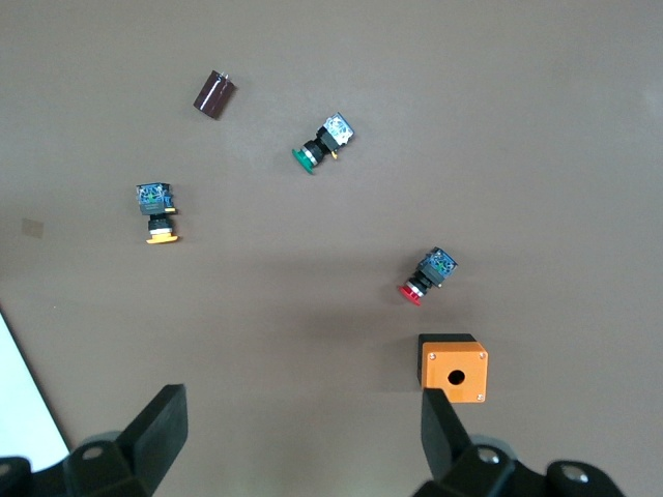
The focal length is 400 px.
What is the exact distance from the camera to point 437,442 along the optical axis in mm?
125

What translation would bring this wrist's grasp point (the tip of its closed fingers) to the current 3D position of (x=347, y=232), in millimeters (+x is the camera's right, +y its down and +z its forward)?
(29, -84, 383)

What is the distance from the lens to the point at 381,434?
1.960 ft

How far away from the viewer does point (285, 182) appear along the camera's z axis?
0.537m

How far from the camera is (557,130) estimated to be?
518 millimetres

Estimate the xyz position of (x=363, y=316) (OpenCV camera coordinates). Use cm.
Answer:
(4.1, 9.3, 56.6)

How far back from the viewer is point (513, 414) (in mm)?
587

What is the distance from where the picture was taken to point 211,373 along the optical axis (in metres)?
0.587

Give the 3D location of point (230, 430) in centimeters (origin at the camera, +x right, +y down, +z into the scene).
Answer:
(-15.7, 27.2, 60.3)

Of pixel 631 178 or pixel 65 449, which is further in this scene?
pixel 65 449

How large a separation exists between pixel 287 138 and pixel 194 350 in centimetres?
33.1

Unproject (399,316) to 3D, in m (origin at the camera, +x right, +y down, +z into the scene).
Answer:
(0.092, 0.093, 0.565)

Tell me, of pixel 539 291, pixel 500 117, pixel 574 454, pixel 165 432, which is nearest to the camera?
pixel 165 432

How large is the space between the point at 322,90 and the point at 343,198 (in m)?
0.141

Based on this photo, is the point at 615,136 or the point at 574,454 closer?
the point at 615,136

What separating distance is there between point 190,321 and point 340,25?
1.468 feet

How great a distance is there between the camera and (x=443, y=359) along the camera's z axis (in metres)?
0.510

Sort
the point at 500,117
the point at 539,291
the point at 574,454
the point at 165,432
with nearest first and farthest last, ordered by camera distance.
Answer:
the point at 165,432, the point at 500,117, the point at 539,291, the point at 574,454

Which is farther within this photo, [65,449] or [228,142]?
[65,449]

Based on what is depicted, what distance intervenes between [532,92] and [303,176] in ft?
1.034

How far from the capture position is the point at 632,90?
19.97 inches

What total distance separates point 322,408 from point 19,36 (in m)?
0.645

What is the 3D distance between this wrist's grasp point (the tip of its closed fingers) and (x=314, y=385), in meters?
0.445

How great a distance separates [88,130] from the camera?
20.89 inches

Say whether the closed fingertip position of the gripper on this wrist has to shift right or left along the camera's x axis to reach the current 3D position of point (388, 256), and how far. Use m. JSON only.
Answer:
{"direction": "right", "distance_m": 0.086}

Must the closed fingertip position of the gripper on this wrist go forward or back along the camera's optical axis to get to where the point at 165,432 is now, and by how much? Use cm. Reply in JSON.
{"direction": "back", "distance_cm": 3.3}

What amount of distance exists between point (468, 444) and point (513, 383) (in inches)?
21.01
